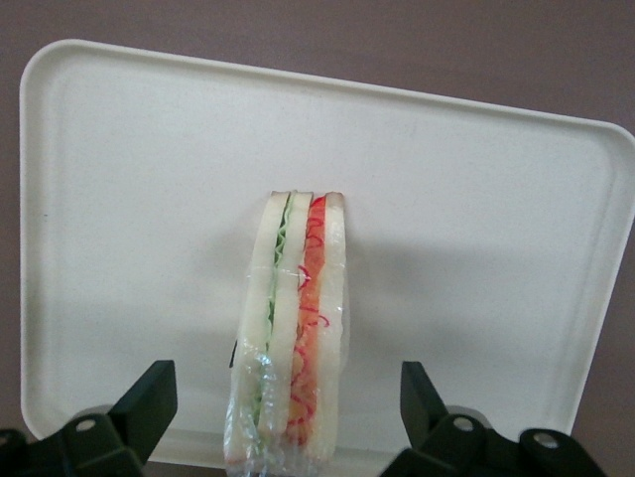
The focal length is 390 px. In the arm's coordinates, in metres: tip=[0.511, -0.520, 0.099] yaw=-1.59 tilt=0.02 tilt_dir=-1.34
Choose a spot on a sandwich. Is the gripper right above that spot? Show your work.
Sandwich: at (309, 288)
Going straight down, the gripper lands at: (293, 350)
Gap right in the picture ~ 0.008 m
Gap up in the picture ~ 0.022 m
Picture right, in the arm's axes = (cos(yaw), sin(yaw)) = (cos(-1.59), sin(-1.59)) = (-0.019, -1.000)
Picture up, in the arm's axes = (-sin(yaw), cos(yaw)) = (1.000, -0.019)
Move = gap right * picture right + gap up * picture up = 0.008 * (-0.019, -1.000) + 0.022 * (1.000, -0.019) = (0.022, -0.008) m
Target = tip + move = (0.511, -0.520) + (0.022, -0.008) = (0.533, -0.528) m
Distance to move = sqrt(0.022**2 + (-0.008)**2) = 0.023 m
Lined up (within 0.02 m)? 0.023 >= 0.02, so no
